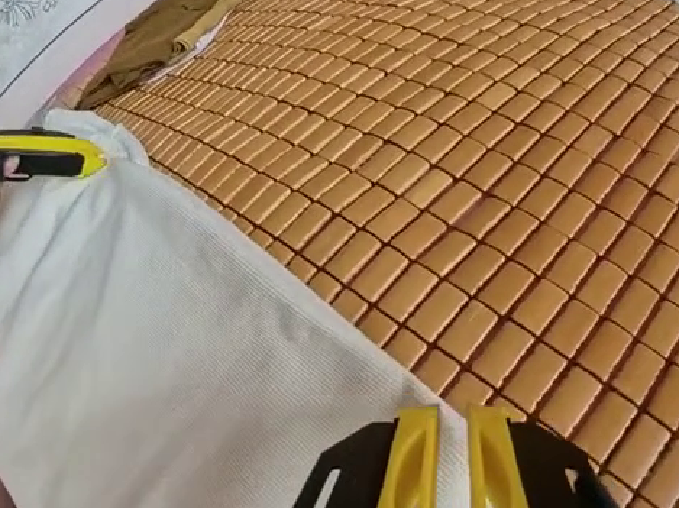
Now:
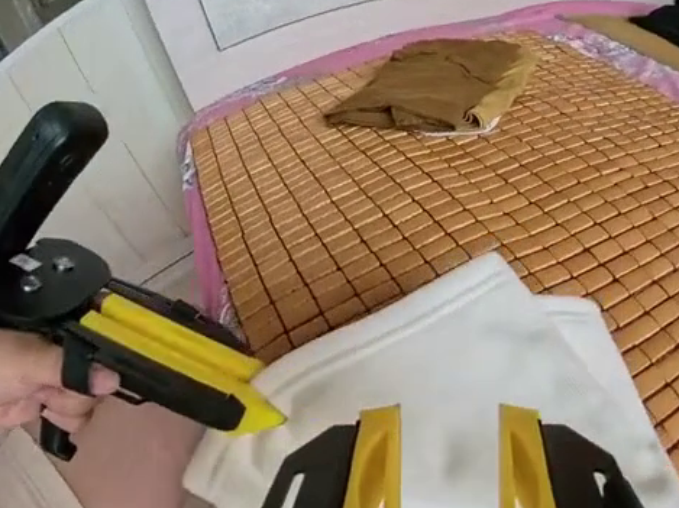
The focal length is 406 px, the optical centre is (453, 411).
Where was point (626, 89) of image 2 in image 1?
out of view
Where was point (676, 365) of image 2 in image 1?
[382, 159]
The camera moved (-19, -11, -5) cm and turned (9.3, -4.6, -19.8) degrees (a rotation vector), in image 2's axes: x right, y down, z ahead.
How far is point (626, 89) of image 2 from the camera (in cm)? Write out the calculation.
Match in image 1: out of view, so can't triangulate
Depth ≈ 60.9 cm
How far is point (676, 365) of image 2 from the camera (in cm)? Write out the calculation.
Match in image 1: (382, 159)
Lens distortion: too large to triangulate
Depth ≈ 36.5 cm
